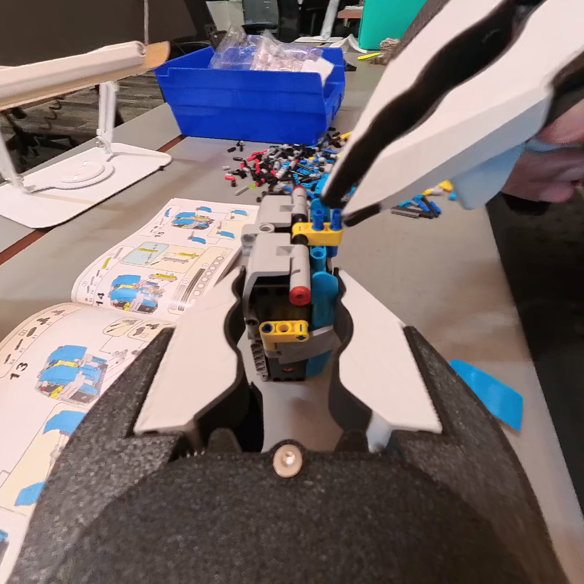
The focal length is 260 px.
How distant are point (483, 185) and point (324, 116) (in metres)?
0.376

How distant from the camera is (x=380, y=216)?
1.029 feet

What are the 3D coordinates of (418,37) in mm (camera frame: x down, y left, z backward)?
(-102, -50, -104)

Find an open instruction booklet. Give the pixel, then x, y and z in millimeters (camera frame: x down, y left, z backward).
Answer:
[144, 273], at (-17, 137, -238)

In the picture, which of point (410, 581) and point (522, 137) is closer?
point (410, 581)

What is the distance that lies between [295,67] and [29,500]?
0.595 meters

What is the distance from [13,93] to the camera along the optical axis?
9.31 inches

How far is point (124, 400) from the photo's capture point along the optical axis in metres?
0.067

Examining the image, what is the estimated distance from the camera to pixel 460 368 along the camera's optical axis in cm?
16.8

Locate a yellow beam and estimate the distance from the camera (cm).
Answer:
[320, 234], 11.5 cm

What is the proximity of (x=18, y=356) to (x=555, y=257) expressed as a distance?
43.9 centimetres

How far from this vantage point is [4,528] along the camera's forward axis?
0.428 feet

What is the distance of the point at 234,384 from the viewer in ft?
0.232

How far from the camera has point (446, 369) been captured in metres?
0.076

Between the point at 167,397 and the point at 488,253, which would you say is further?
the point at 488,253

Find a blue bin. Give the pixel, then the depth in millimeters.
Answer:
(250,101), 417 millimeters

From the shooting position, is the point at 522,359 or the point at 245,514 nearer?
the point at 245,514

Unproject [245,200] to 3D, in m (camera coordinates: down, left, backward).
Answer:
(-0.122, 0.062, -0.342)

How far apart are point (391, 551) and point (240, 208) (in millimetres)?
330

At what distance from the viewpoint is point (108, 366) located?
0.175 metres
